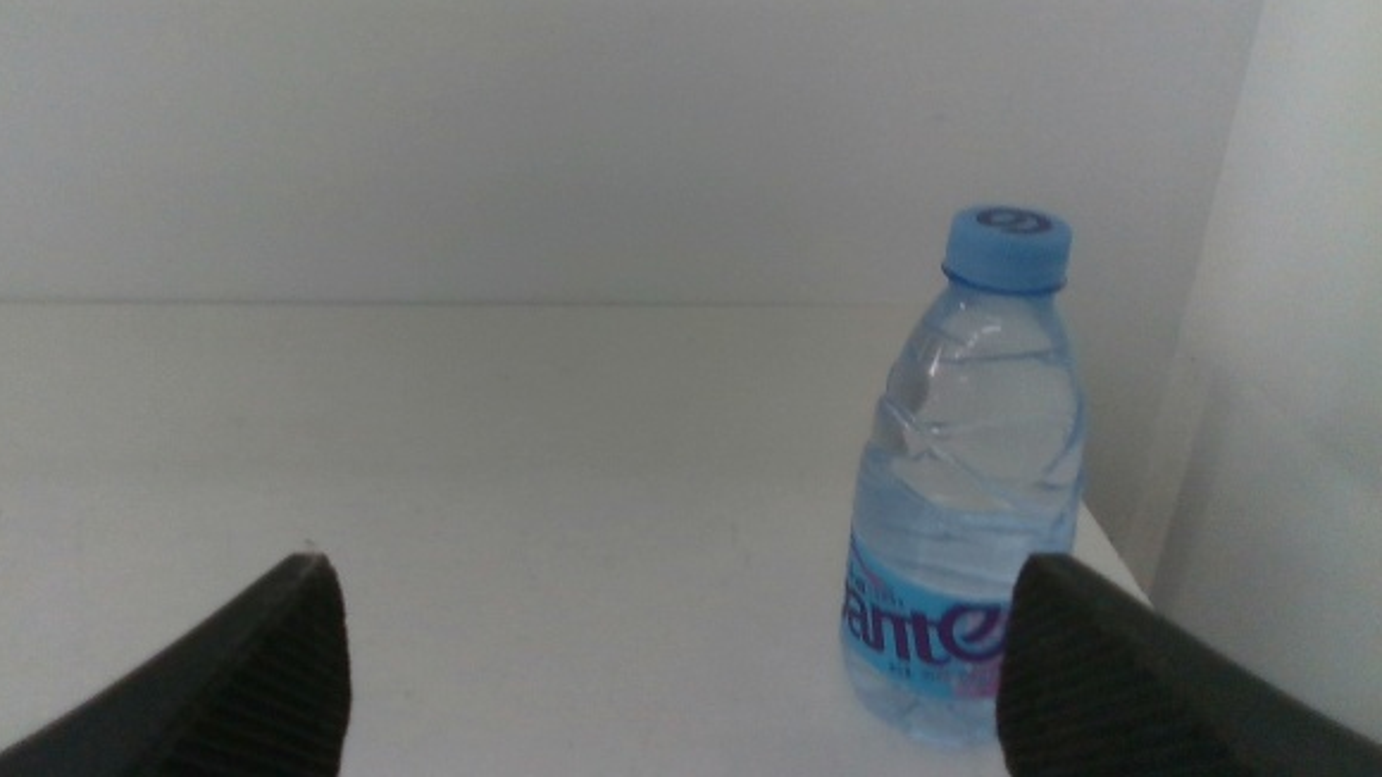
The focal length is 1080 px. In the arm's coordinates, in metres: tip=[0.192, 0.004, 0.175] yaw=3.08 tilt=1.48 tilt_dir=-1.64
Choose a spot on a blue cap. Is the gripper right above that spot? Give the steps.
Blue cap: pixel (1009, 241)
Where the gripper would land: below the image
Gap right in the image ≈ 0.092 m
Gap up in the image ≈ 0.167 m
Image right, in the arm's axes = (cos(yaw), sin(yaw)) = (cos(3.08), sin(3.08)) = (-0.998, 0.062)
Image up, in the arm's axes = (-sin(yaw), cos(yaw)) = (-0.062, -0.998)
Move = gap right × image right + gap up × image up = 0.092 × (-0.998, 0.062) + 0.167 × (-0.062, -0.998) = (-0.102, -0.161) m
Goal = tip + move = (0.192, 0.004) + (-0.102, -0.161) = (0.090, -0.157) m
Distance to move = √((-0.102)² + (-0.161)²) = 0.191 m
Lined up (within 0.02 m)? 0.191 ≥ 0.02, so no
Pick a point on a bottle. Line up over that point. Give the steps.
Bottle: pixel (970, 487)
Where the gripper would land: below the image
Gap right in the image ≈ 0.092 m
Gap up in the image ≈ 0.159 m
Image right, in the arm's axes = (cos(yaw), sin(yaw)) = (cos(3.08), sin(3.08)) = (-0.998, 0.062)
Image up, in the arm's axes = (-sin(yaw), cos(yaw)) = (-0.062, -0.998)
Move = gap right × image right + gap up × image up = 0.092 × (-0.998, 0.062) + 0.159 × (-0.062, -0.998) = (-0.102, -0.153) m
Goal = tip + move = (0.192, 0.004) + (-0.102, -0.153) = (0.090, -0.149) m
Distance to move = √((-0.102)² + (-0.153)²) = 0.184 m
Already lined up (within 0.02 m)? 0.184 ≥ 0.02, so no
